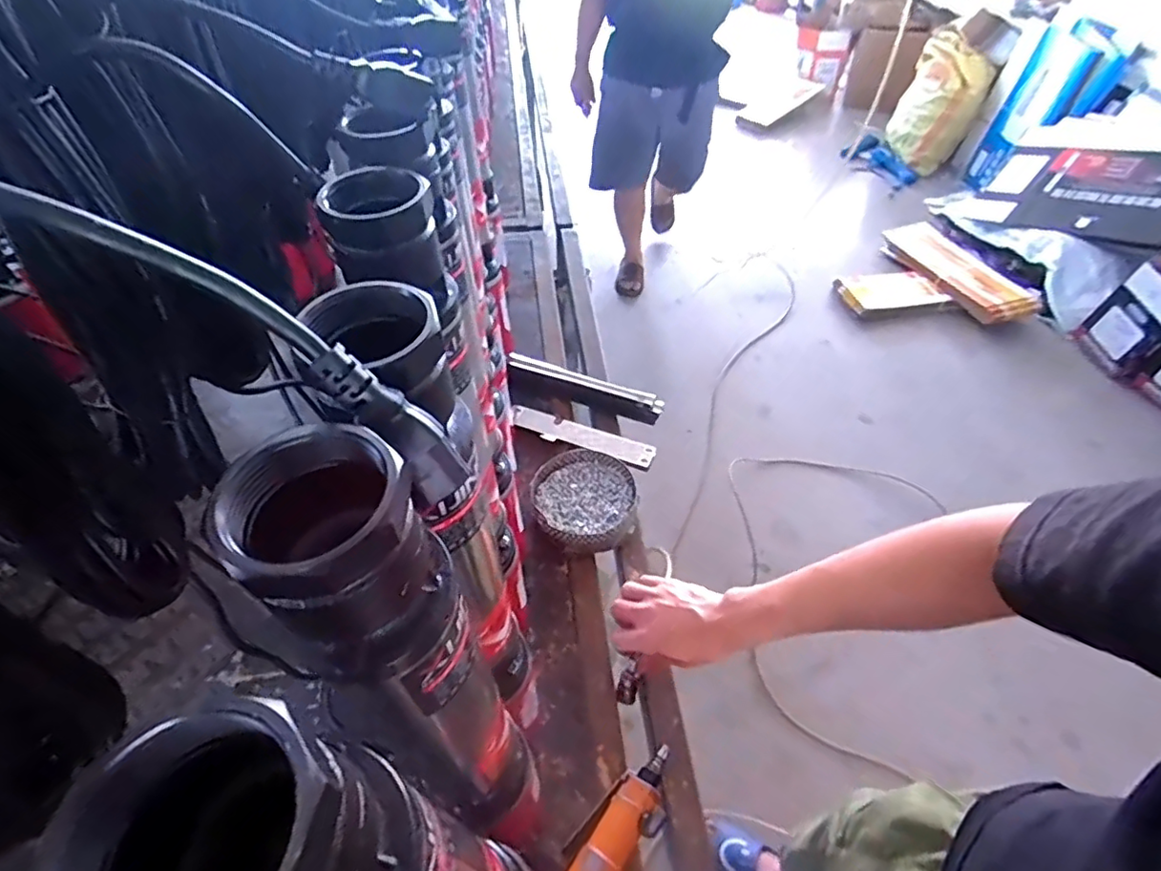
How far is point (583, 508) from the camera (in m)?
0.758
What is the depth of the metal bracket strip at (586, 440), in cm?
86.4
